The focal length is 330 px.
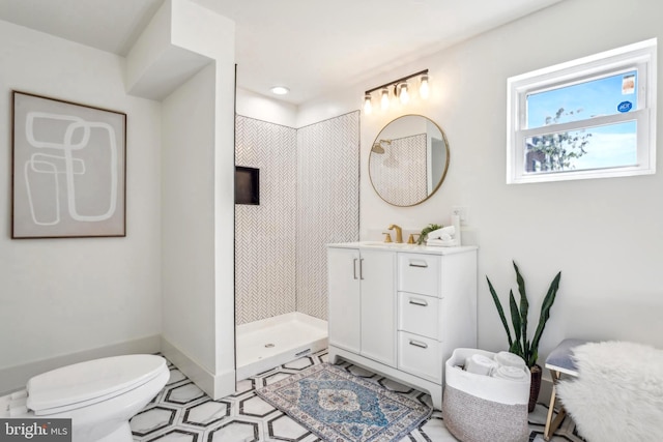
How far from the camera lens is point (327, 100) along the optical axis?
321 cm

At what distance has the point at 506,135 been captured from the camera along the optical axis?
208cm

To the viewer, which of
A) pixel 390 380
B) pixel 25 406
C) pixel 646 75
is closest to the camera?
pixel 25 406

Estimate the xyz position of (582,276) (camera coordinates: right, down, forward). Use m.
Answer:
(1.37, 0.31, 1.79)

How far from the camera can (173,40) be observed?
72.6 inches

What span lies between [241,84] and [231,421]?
2666mm

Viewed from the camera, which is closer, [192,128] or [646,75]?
[646,75]

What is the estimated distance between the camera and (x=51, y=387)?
4.41 ft

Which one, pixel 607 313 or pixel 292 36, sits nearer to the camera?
pixel 607 313

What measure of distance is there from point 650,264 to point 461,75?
5.07ft

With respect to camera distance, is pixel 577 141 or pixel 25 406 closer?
pixel 25 406

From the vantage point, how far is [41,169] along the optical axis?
2.22m

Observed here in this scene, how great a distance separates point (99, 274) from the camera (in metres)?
2.48

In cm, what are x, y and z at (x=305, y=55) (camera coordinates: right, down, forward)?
(-20, -126, 250)

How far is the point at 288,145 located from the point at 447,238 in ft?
6.66

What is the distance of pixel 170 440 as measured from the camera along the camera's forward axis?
1.64 meters

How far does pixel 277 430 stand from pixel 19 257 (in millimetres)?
2018

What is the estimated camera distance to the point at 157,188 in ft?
9.11

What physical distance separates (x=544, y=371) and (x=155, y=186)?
310 cm

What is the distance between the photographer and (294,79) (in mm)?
2898

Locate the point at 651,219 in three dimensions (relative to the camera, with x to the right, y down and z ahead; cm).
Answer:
(157, -1, 161)

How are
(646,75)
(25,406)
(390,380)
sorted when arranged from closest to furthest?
(25,406) < (646,75) < (390,380)

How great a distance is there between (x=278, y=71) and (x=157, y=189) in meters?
1.42
